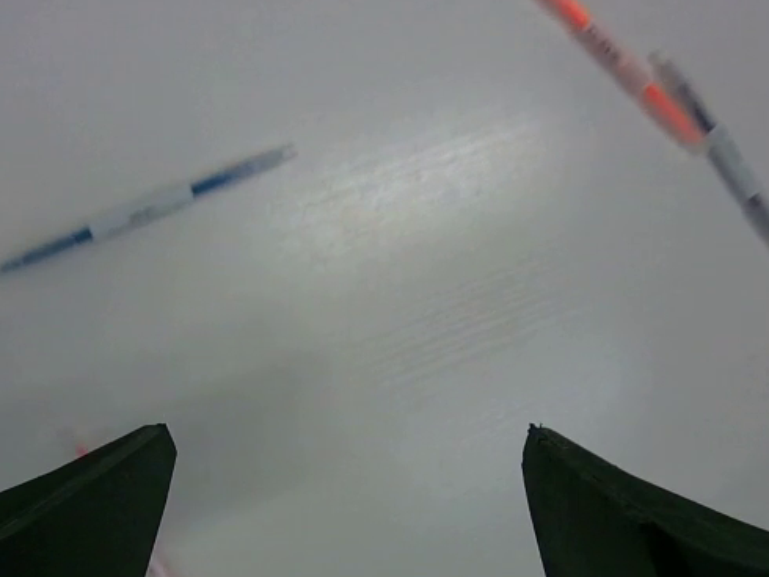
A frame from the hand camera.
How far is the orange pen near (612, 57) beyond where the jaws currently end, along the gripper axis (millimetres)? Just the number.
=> 253
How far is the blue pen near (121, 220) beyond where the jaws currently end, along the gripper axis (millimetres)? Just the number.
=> 153
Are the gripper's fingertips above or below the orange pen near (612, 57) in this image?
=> below
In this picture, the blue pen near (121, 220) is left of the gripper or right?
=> left
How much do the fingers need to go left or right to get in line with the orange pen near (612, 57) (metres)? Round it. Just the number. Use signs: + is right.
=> +0.14
